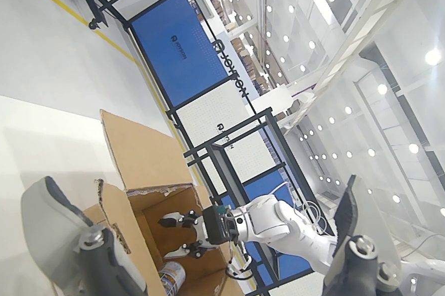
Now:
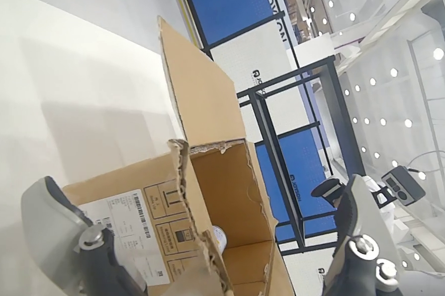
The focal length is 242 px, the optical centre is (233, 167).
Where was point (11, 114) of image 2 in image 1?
out of view
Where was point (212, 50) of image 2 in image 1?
[178, 111]
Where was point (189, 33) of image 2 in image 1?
[154, 98]
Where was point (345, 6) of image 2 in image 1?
[294, 60]
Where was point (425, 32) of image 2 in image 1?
[366, 73]
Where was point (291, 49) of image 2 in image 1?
[249, 103]
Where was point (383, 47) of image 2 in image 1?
[334, 89]
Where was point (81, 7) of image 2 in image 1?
[54, 87]
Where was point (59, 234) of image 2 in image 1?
on the gripper
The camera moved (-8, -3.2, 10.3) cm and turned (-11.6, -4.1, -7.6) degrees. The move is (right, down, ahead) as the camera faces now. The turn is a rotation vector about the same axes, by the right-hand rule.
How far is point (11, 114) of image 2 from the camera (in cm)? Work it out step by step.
In image 1: out of view, so can't triangulate
Depth by eye ~ 23.2 cm
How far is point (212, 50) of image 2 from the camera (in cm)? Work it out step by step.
In image 1: (178, 111)
Lens distortion: small
With the camera's turn undone = (178, 111) rotated by (11.6, 4.1, 7.6) degrees = (204, 51)
Parallax in x = 204 - 212 = -8 px, too small to triangulate
Depth by eye ~ 320.8 cm
